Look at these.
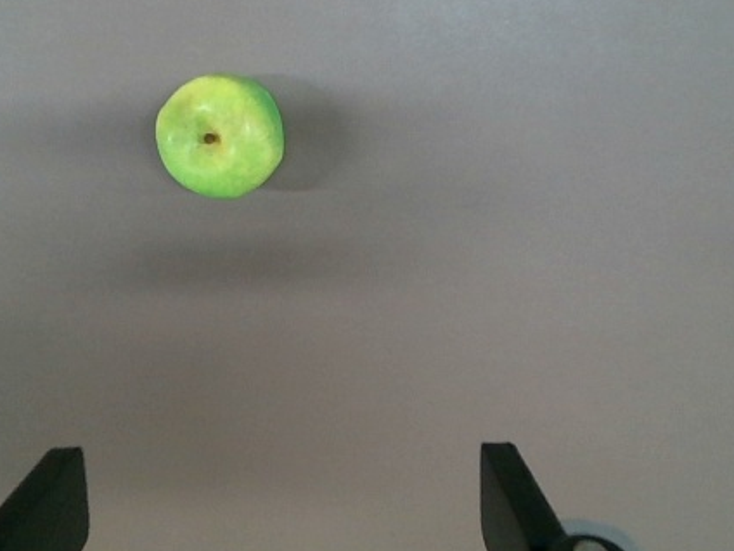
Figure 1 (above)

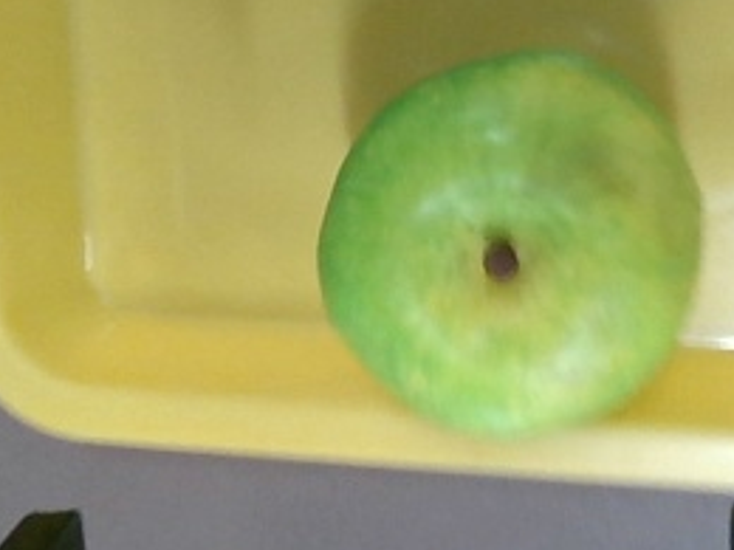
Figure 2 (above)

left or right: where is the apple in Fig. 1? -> left
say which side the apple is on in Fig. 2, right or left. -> right
